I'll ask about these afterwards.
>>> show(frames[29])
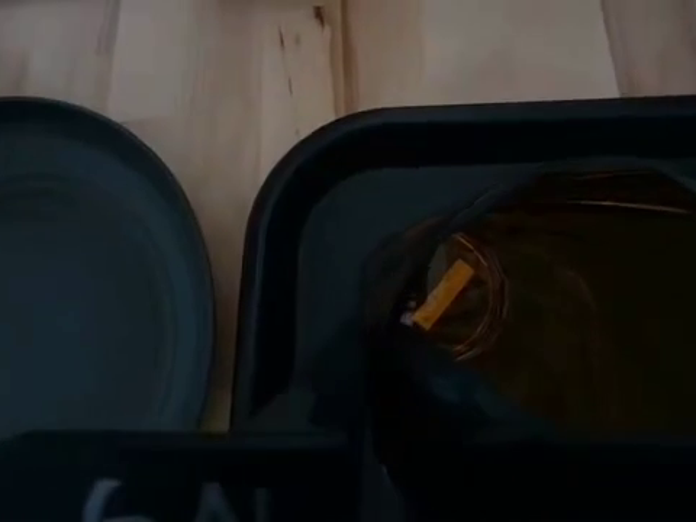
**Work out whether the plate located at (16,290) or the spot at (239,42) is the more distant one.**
I think the spot at (239,42).

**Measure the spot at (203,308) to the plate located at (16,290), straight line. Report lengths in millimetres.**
Roughly 110 mm.

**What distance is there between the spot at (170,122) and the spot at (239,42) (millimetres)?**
Around 63 mm, point to point.

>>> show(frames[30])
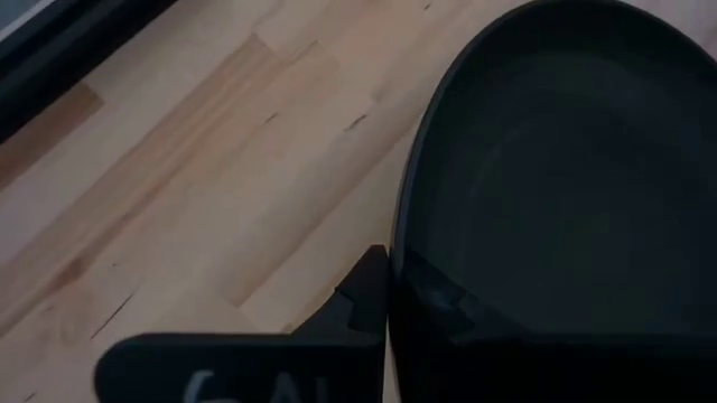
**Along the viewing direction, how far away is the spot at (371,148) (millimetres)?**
The spot at (371,148) sits about 193 mm away.

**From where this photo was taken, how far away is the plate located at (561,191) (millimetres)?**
It's about 142 mm away.

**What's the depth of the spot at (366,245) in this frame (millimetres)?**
Depth: 188 mm.

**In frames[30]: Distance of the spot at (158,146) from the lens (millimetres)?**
Roughly 179 mm from the viewpoint.

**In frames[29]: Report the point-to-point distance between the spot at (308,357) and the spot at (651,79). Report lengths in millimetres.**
Approximately 221 mm.

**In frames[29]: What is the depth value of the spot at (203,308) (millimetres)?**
That's 209 mm.

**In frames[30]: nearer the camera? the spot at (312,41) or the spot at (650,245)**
Closer: the spot at (650,245)

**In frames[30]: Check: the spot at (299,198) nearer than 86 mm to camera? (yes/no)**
No.

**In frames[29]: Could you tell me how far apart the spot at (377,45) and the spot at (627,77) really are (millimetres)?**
approx 130 mm

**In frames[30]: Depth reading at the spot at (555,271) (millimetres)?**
That's 136 mm.

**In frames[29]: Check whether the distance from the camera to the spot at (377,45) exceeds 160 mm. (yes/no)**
Yes.

